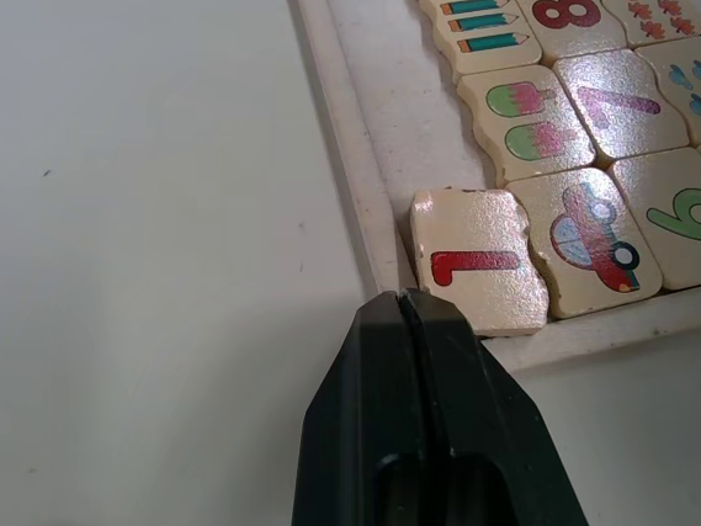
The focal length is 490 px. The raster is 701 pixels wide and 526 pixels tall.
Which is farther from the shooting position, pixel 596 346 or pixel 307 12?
pixel 307 12

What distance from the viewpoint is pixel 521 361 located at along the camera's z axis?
107mm

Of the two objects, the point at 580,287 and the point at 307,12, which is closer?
the point at 580,287

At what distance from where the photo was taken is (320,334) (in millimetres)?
110

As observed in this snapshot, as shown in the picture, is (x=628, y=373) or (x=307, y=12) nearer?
(x=628, y=373)

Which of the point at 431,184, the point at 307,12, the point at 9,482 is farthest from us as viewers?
the point at 307,12

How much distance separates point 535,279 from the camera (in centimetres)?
11.0

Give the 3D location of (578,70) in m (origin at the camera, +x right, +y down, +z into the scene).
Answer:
(0.065, -0.055, 0.136)

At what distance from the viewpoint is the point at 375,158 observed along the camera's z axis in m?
0.126

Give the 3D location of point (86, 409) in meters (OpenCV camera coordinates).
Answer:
(-0.056, 0.031, 0.102)

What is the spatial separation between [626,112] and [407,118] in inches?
2.39

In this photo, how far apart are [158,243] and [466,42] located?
102 millimetres

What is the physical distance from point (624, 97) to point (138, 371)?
0.144 metres

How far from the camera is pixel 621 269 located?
11.3cm

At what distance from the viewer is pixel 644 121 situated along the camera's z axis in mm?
130

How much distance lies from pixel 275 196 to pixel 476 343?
68mm

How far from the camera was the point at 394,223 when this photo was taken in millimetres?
118

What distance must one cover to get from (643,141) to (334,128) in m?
0.083

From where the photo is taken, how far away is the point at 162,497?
96 mm

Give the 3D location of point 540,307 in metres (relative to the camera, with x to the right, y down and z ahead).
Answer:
(0.043, 0.010, 0.108)

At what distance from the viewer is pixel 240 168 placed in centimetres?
12.6

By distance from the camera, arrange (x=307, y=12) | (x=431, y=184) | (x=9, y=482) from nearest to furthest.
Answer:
(x=9, y=482) < (x=431, y=184) < (x=307, y=12)

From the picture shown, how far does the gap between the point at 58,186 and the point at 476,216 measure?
105mm
